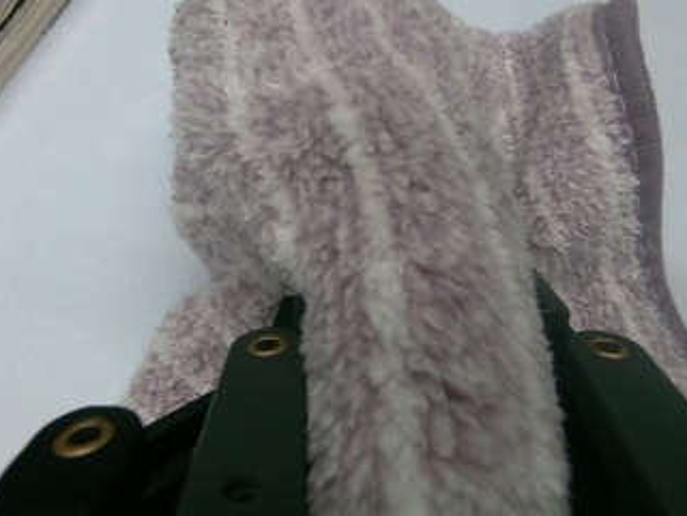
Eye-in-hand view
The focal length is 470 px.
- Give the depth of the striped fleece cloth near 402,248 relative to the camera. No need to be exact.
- around 3 inches
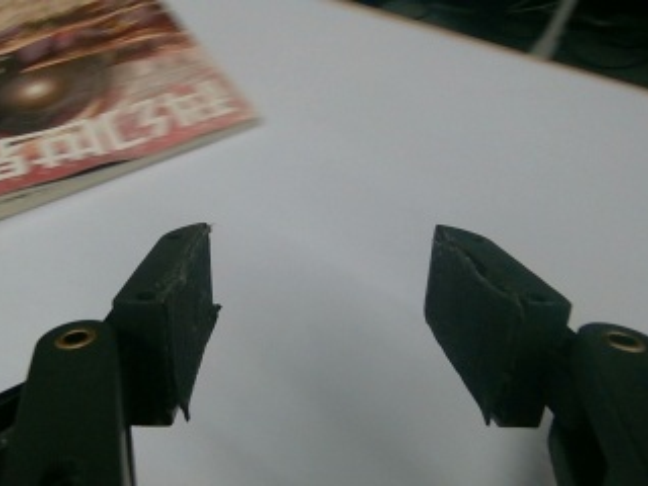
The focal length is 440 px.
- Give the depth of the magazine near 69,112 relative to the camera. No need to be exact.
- around 11 inches
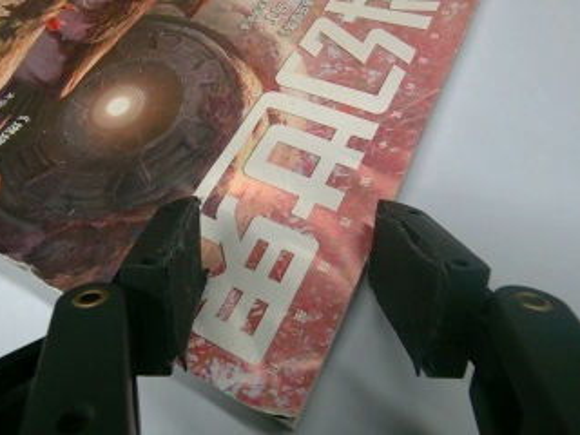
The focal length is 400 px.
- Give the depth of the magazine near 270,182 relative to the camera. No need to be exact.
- around 5 inches
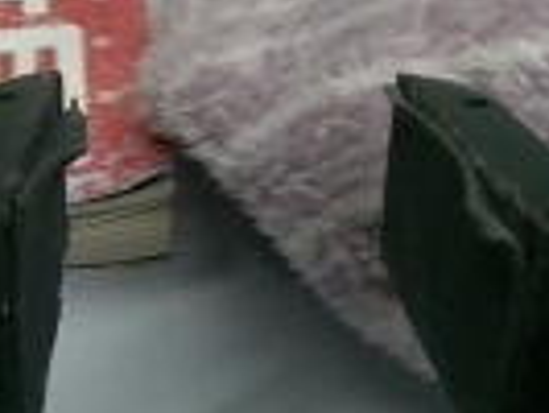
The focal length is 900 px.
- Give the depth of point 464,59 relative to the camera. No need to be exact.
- around 5 inches
